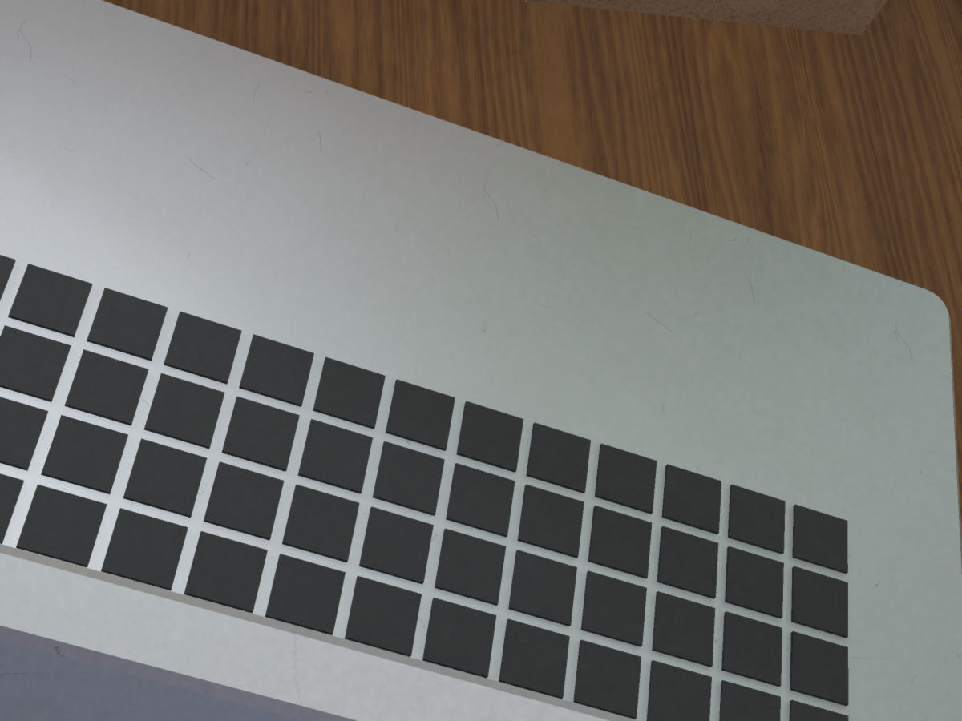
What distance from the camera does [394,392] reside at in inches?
16.07

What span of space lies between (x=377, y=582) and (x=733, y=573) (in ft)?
0.32

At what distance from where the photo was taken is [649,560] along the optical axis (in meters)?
0.41

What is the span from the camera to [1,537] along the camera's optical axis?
1.156 feet

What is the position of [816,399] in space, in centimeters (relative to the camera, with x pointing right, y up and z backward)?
(9.5, -1.1, -45.8)

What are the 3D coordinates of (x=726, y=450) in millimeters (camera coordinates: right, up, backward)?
(67, -24, -437)

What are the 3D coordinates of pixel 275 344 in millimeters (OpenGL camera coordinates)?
(-52, 4, -403)

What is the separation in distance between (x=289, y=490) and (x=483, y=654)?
60 millimetres

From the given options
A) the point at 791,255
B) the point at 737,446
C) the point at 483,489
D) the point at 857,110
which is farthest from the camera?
the point at 857,110

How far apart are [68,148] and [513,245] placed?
12.2 centimetres

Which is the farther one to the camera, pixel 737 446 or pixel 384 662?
pixel 737 446

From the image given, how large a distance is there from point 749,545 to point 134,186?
0.608 ft

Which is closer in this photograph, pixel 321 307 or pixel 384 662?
pixel 384 662

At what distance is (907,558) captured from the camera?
43.9 centimetres

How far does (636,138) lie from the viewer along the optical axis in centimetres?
50.6

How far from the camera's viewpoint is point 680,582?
408mm

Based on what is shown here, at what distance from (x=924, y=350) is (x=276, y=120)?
204mm

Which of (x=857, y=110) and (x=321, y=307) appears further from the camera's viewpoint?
(x=857, y=110)

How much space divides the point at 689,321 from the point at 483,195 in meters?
0.07

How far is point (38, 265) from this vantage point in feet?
1.29

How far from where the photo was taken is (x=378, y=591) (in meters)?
0.38

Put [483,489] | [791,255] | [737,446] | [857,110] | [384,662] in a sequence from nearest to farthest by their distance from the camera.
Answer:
[384,662] < [483,489] < [737,446] < [791,255] < [857,110]

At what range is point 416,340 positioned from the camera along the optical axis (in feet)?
1.38
